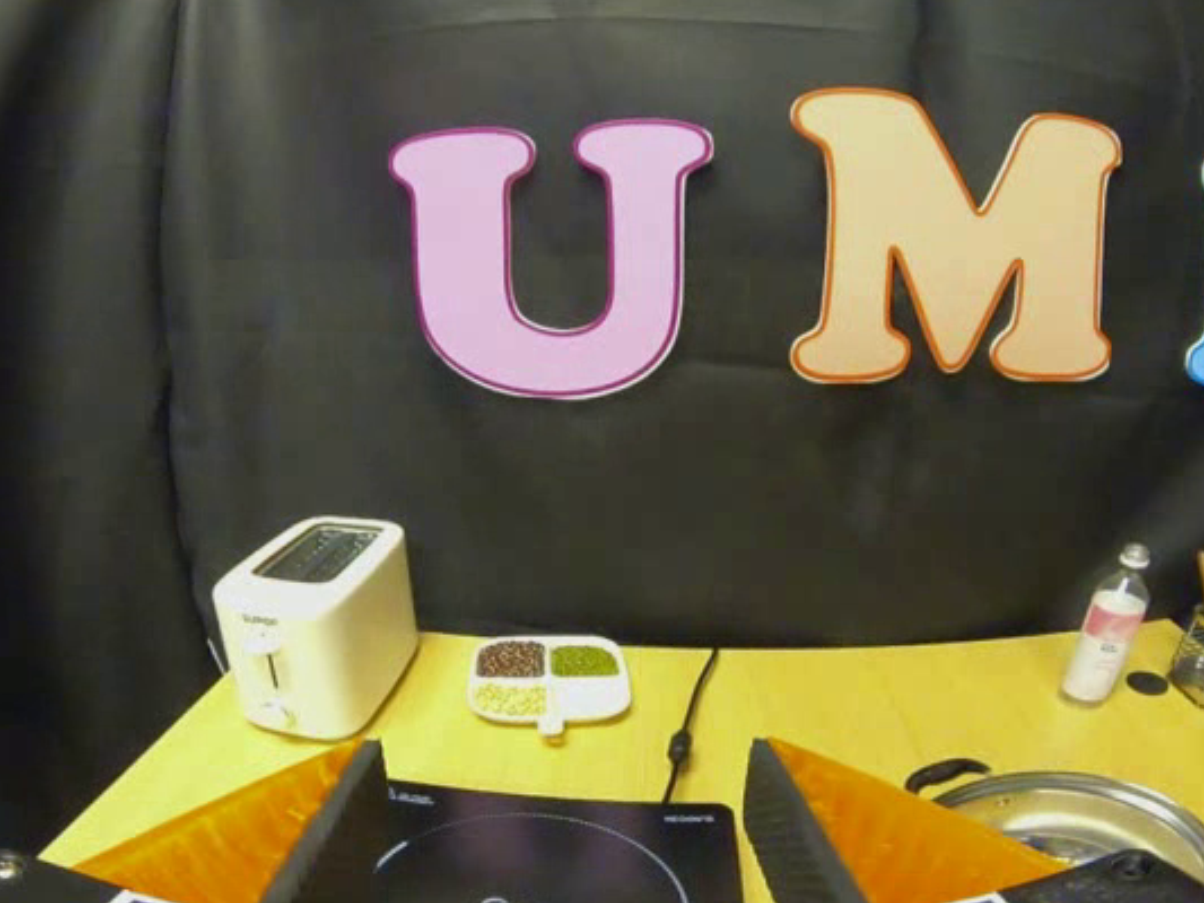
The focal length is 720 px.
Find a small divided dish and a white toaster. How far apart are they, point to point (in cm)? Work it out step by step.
Small divided dish: at (543, 685), depth ~ 65.3 cm
White toaster: at (312, 599), depth ~ 53.3 cm
Offset in the image plane ~ 21.5 cm
Depth offset = 65.3 - 53.3 = 12.0 cm
Straight-line distance = sqrt(offset in the image plane**2 + depth offset**2) = sqrt(21.5**2 + 12.0**2) = 24.6 cm
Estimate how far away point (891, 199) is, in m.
0.560
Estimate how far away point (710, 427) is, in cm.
66.7
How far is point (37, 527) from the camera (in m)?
0.598
